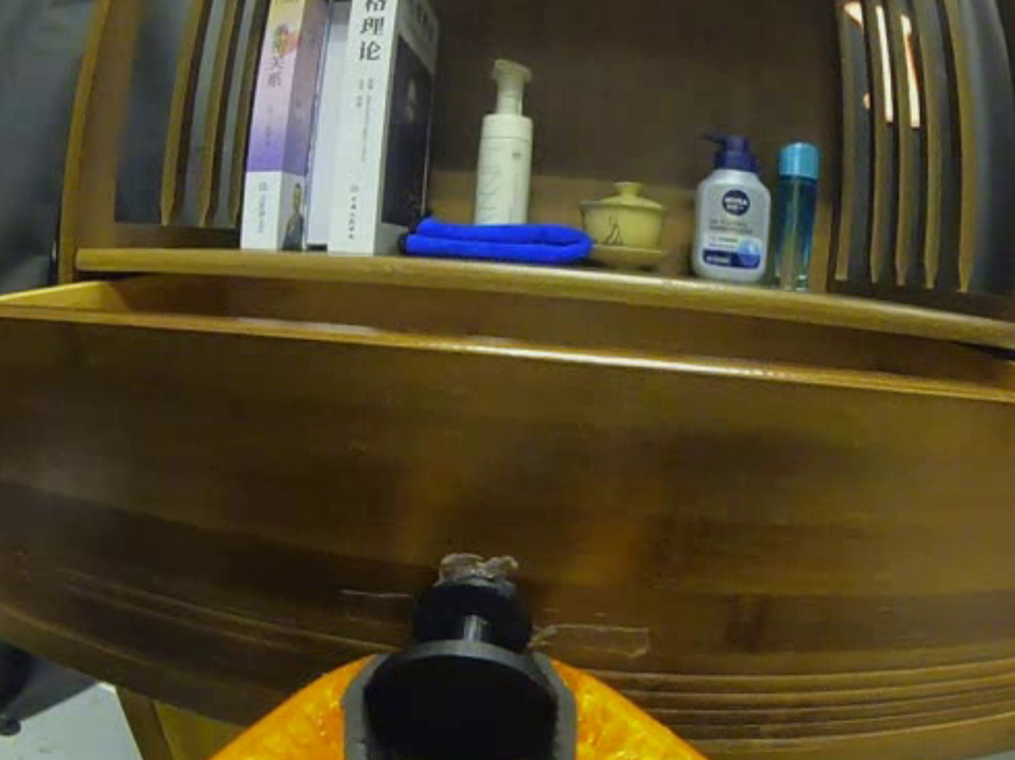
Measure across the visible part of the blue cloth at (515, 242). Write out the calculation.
Real size ≈ 13.3 cm
Edge pixels: (407, 237), (591, 246)
Size in the image = √((591 − 407)² + (246 − 237)²) = 184 px
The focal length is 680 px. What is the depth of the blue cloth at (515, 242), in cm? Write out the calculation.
Distance = focal length × real size ÷ size in the image = 680 × 13.3 ÷ 184 = 49.2 cm
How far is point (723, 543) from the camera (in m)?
0.142
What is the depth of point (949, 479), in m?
0.130
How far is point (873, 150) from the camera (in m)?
0.470
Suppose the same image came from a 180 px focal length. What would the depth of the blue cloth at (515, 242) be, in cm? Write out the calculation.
Distance = focal length × real size ÷ size in the image = 180 × 13.3 ÷ 184 = 13.0 cm
